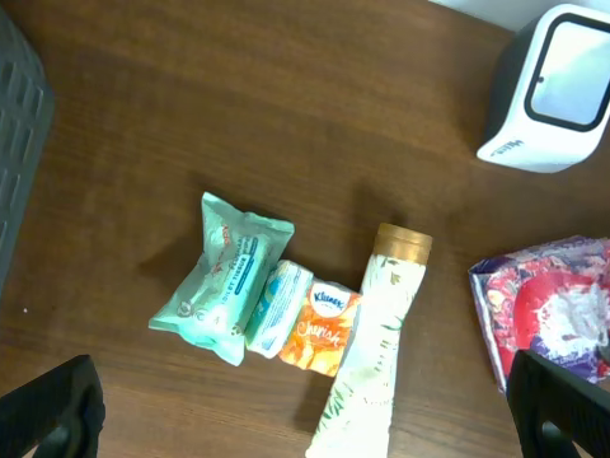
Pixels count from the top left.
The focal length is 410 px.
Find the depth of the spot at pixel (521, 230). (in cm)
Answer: approximately 41 cm
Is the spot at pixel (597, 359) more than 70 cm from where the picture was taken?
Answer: no
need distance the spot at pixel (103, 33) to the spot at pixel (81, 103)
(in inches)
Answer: approximately 3 in
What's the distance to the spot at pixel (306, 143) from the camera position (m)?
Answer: approximately 0.39 m
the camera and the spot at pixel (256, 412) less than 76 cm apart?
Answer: yes
